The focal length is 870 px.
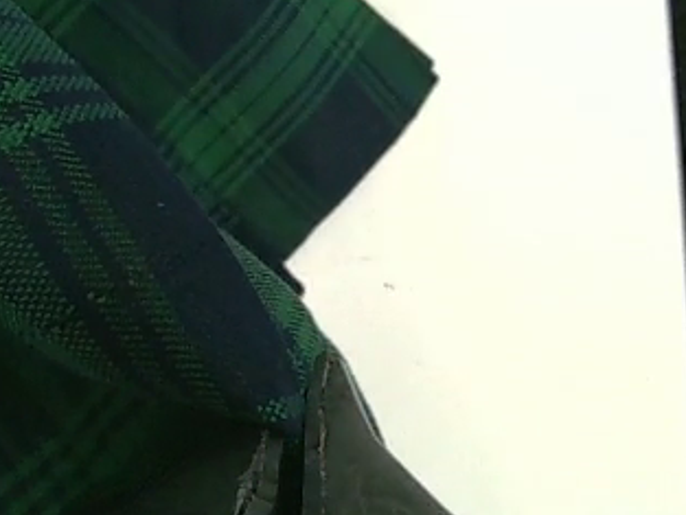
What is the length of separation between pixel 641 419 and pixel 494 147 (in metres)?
0.21

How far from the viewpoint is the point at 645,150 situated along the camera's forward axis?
0.48 metres

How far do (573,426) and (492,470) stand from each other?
6.1cm

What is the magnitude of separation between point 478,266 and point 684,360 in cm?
18.8

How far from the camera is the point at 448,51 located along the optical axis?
0.39 m

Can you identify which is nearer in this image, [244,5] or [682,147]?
[244,5]

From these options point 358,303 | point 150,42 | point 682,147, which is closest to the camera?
point 150,42

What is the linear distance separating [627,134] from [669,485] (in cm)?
23.6

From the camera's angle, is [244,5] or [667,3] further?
[667,3]

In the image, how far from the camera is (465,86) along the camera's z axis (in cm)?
40.3

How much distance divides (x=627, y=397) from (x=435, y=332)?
161 millimetres

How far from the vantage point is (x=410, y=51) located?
37.8 centimetres

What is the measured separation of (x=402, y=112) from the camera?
0.38 meters

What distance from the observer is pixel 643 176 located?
0.48 metres

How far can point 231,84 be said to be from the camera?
341 mm

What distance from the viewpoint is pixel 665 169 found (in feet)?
1.60

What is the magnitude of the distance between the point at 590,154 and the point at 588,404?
0.472ft

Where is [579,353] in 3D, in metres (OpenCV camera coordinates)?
(0.131, 0.054, 0.482)

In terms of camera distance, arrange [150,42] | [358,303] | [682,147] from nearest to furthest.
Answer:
[150,42] → [358,303] → [682,147]

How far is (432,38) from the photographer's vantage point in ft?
1.27

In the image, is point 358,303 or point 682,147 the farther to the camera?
point 682,147

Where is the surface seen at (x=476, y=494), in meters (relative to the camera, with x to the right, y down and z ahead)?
(0.071, 0.126, 0.462)

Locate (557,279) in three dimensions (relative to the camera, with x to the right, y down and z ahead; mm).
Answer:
(114, 12, 461)
